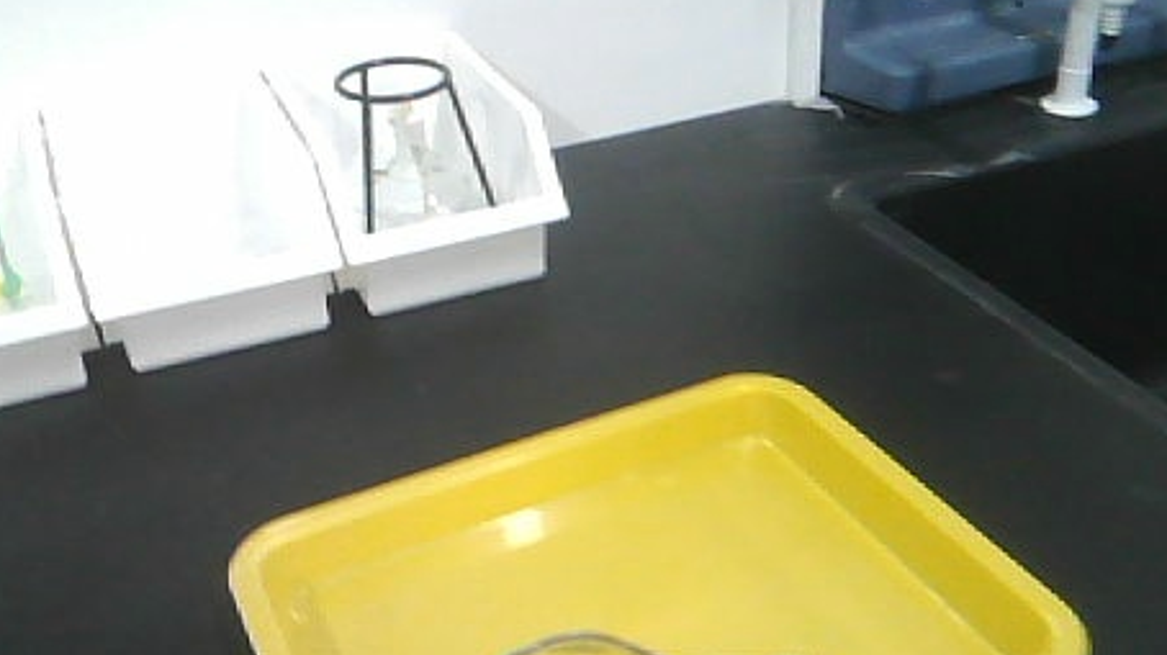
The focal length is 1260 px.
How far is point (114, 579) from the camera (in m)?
0.667
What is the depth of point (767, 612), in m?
0.618
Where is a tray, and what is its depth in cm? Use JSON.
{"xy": [715, 520], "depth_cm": 67.7}
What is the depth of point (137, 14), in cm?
91.4
